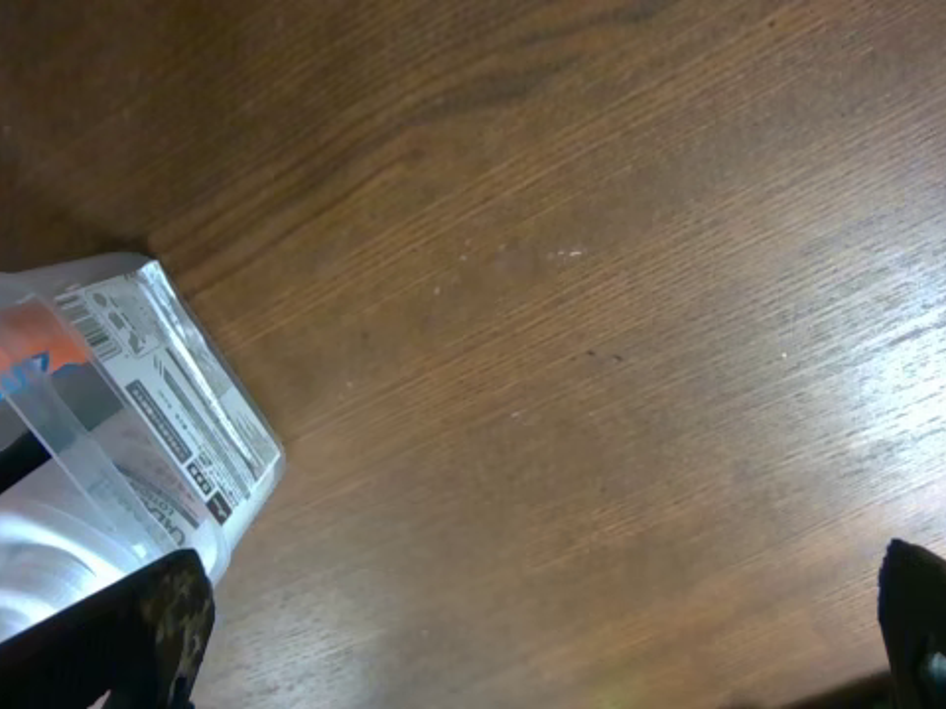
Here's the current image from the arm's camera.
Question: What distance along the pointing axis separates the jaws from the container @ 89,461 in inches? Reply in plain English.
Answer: Approximately 2.9 inches.

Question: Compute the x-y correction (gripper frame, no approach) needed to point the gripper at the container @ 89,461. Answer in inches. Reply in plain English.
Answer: Move 4.7 inches to the left and 1.2 inches down.

